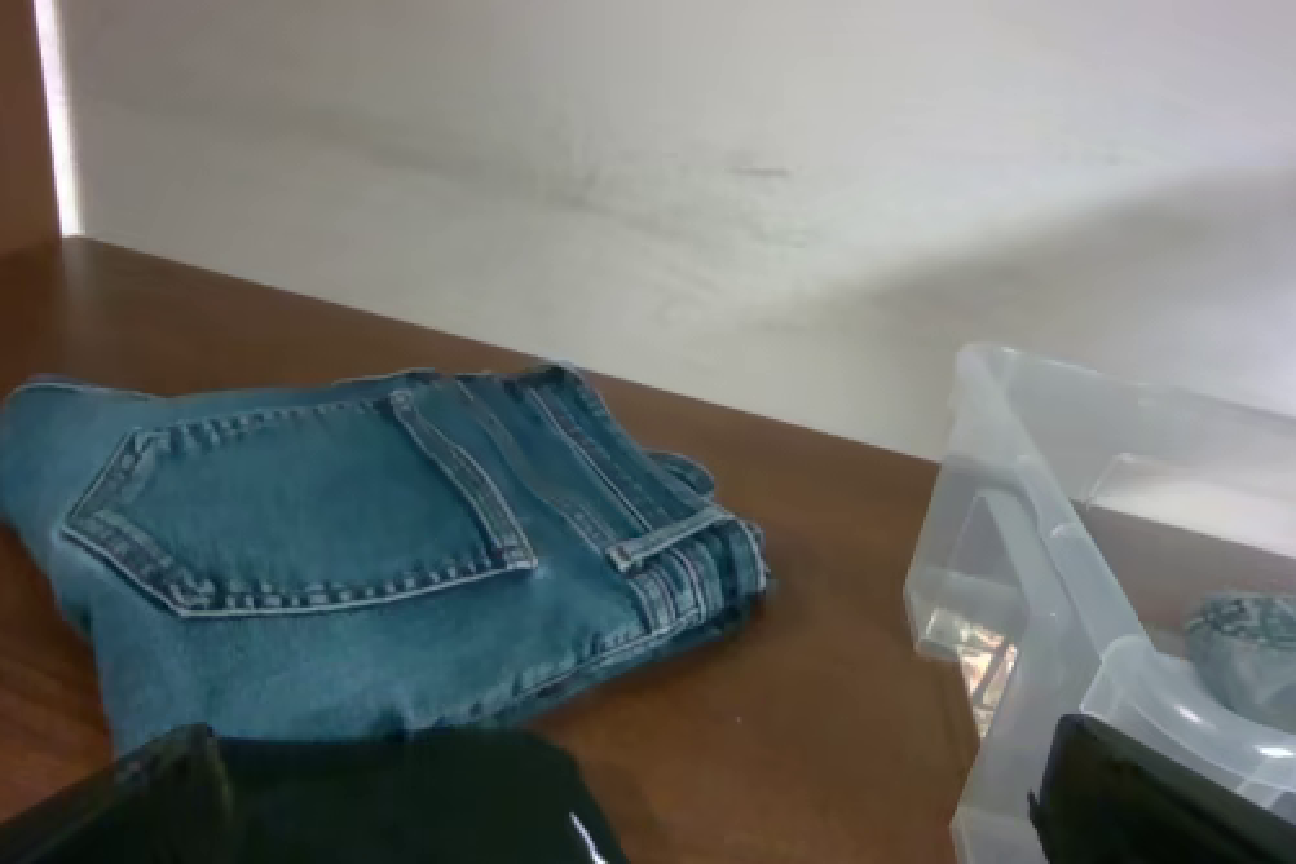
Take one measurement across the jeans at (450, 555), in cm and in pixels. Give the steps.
True size ≈ 28.0 cm
Edge pixels: (39, 566), (758, 548)
Size in the image = √((758 − 39)² + (566 − 548)²) = 719 px
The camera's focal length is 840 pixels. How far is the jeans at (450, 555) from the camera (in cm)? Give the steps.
Distance from the camera = focal length × true size / size in the image = 840 × 28.0 / 719 = 32.7 cm
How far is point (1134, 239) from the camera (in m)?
0.532
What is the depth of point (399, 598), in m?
0.301
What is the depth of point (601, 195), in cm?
58.4
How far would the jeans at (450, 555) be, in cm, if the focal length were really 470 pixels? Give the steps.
Distance from the camera = focal length × true size / size in the image = 470 × 28.0 / 719 = 18.3 cm
